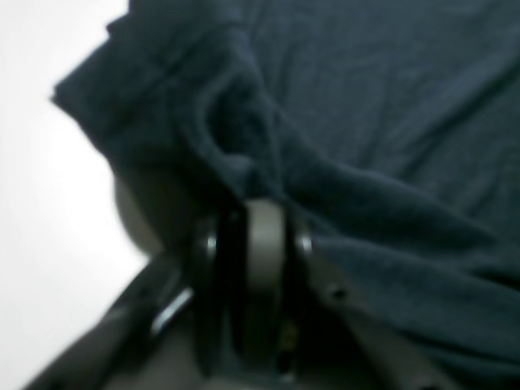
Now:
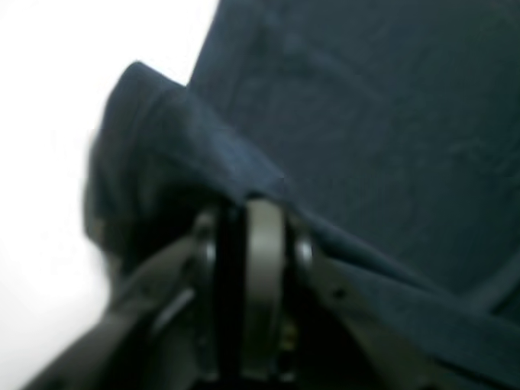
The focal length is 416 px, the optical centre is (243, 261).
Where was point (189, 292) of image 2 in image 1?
on the gripper
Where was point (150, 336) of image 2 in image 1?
on the gripper
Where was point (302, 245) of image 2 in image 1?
on the gripper
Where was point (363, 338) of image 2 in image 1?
on the gripper
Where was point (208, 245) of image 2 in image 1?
on the gripper
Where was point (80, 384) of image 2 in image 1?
on the gripper
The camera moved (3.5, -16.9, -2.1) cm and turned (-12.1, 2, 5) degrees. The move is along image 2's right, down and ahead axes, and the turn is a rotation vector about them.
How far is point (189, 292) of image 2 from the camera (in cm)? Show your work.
Match in image 1: it moves with the camera, so can't triangulate
Depth by eye ≈ 8.9 cm
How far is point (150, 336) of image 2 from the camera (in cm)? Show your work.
Match in image 1: it moves with the camera, so can't triangulate
Depth by eye ≈ 7.6 cm
